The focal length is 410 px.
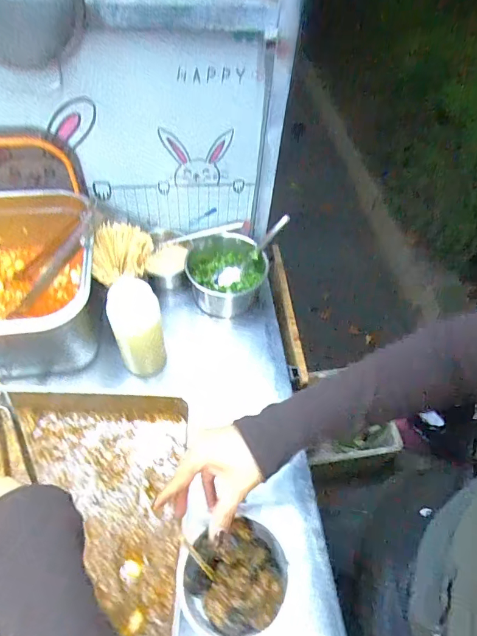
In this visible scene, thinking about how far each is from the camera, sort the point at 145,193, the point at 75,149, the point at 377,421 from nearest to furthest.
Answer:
the point at 377,421
the point at 75,149
the point at 145,193

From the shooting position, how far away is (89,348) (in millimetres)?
606

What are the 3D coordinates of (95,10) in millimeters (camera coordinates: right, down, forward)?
(-149, -322, 431)

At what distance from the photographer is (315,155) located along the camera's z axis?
620 mm

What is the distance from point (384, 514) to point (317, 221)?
0.467 metres

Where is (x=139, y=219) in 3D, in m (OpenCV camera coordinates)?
(-0.167, -0.166, 0.699)

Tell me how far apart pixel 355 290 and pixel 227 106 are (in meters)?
0.417

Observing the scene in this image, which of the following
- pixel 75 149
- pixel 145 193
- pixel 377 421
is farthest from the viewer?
pixel 145 193

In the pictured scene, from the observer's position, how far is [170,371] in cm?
82.5

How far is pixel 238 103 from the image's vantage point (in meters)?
0.554

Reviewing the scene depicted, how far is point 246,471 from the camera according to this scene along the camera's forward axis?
1.238ft

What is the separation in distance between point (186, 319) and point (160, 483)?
1.101ft

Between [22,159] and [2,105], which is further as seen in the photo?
[22,159]

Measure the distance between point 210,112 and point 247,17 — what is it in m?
0.131

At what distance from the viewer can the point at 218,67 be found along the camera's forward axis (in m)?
0.508

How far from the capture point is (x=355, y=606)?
1.571 ft

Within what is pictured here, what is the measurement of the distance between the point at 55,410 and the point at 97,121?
39.5cm

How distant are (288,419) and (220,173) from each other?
0.411 m

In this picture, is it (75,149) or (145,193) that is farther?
(145,193)

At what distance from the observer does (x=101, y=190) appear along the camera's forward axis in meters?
0.644

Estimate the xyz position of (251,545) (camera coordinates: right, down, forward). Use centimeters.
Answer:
(1.4, 24.7, 44.8)

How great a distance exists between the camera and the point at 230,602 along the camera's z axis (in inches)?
16.88
